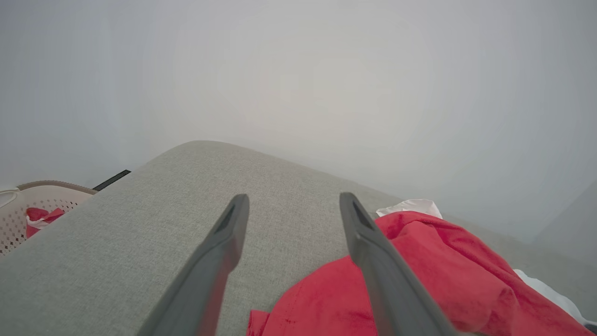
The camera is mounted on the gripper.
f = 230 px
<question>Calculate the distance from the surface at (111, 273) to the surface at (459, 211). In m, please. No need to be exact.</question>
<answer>0.79 m</answer>
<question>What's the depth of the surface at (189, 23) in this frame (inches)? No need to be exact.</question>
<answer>21 in</answer>
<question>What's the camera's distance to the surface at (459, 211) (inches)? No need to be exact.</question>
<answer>26 in</answer>
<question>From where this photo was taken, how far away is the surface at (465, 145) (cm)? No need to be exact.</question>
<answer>57 cm</answer>
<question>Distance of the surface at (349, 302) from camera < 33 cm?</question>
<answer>yes</answer>
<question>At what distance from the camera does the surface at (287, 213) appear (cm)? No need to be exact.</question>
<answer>34 cm</answer>
